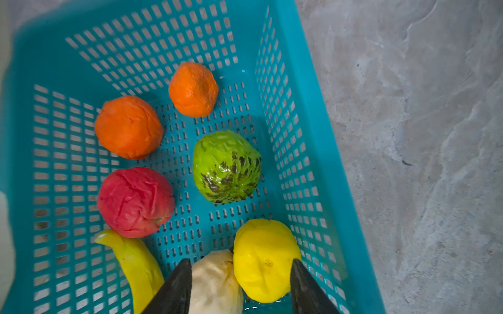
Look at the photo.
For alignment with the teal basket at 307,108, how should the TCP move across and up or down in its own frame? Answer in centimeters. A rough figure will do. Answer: Go 4 centimeters to the right and 7 centimeters up.
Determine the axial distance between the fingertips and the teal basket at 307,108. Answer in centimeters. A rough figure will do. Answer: Something like 6 centimeters.
